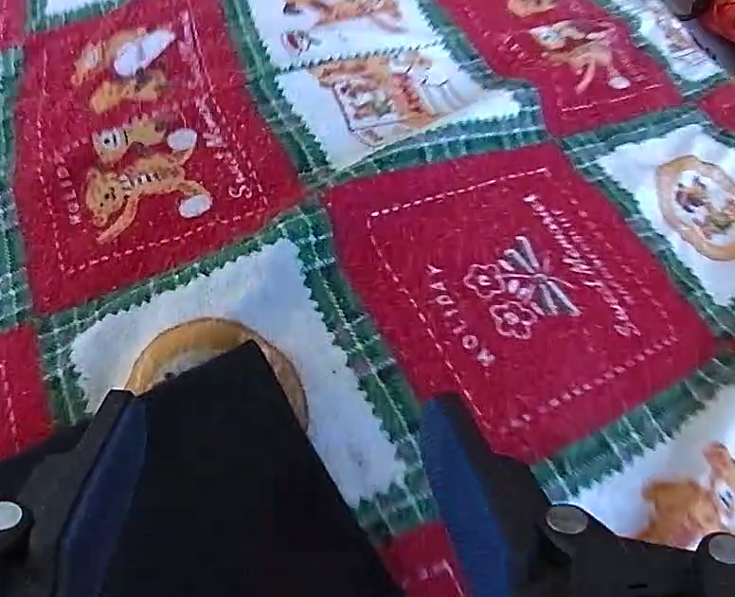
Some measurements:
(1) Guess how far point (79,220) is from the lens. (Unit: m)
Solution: About 0.179 meters from the camera.
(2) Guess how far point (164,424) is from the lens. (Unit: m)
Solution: About 0.141 meters from the camera.
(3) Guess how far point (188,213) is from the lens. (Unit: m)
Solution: About 0.181 meters from the camera.
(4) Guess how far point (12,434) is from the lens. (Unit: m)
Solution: About 0.143 meters from the camera.
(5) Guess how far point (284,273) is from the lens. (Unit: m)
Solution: About 0.168 meters from the camera.
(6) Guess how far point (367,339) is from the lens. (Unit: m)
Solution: About 0.160 meters from the camera.
